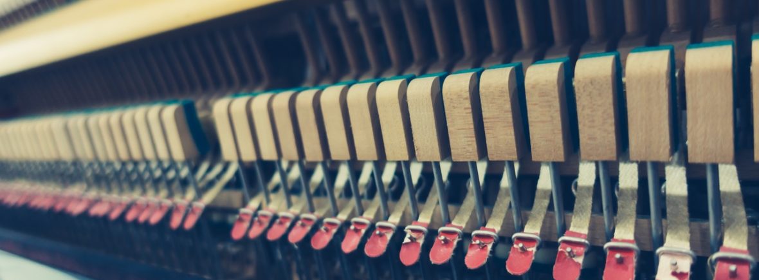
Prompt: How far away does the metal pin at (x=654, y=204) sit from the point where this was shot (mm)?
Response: 188

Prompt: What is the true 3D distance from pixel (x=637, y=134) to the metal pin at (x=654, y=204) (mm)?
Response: 25

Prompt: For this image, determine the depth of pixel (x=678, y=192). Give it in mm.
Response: 192

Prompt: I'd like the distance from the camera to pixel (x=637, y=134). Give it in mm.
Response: 175

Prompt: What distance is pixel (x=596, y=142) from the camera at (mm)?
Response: 181

